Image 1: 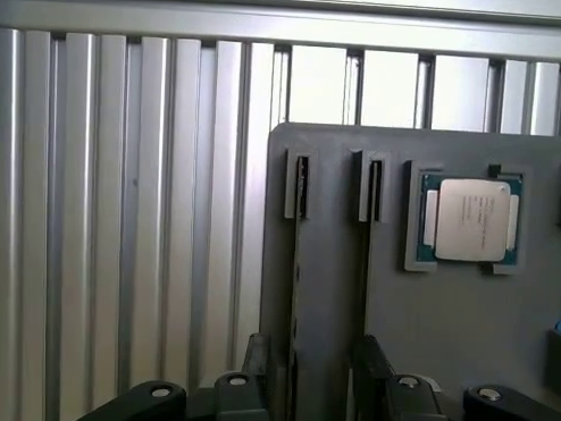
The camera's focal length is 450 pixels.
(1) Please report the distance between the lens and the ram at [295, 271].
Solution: 22.2 cm.
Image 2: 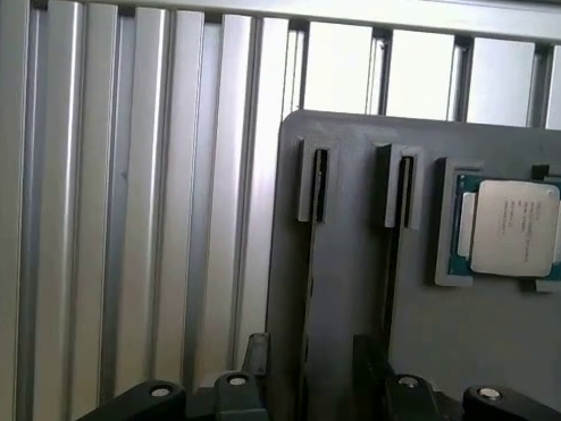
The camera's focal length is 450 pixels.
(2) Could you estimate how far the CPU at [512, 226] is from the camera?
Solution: 19.8 cm.
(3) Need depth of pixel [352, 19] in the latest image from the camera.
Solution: 21.2 cm.
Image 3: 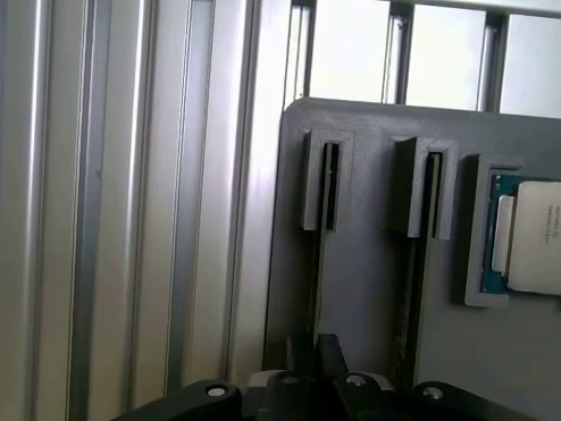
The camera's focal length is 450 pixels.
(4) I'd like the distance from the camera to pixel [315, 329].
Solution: 16.6 cm.
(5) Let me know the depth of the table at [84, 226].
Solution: 18.1 cm.
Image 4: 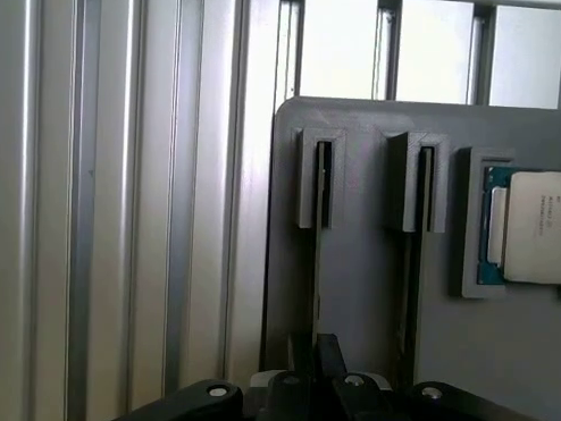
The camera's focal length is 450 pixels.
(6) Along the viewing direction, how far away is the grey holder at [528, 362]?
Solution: 18.2 cm.
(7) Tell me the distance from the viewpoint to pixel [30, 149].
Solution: 17.7 cm.
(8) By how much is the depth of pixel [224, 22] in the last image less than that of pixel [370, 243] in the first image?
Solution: 4.7 cm.
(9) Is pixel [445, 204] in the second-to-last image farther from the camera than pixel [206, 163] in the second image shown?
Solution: No.
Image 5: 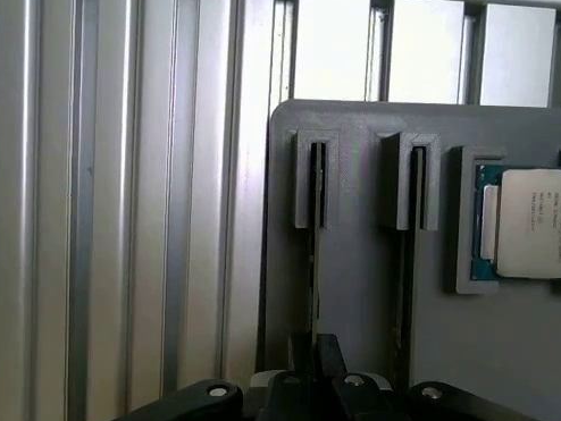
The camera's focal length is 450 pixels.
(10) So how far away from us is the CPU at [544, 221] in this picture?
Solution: 17.0 cm.
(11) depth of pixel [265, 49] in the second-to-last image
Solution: 18.0 cm.
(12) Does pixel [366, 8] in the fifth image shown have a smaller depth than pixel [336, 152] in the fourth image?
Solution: No.
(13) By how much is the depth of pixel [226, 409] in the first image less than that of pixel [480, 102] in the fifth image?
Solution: 9.7 cm.
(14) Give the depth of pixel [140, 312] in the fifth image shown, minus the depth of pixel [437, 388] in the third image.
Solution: 8.0 cm.
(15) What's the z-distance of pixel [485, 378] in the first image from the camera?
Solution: 24.8 cm.
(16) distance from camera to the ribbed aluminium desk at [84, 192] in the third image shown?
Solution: 18.0 cm.
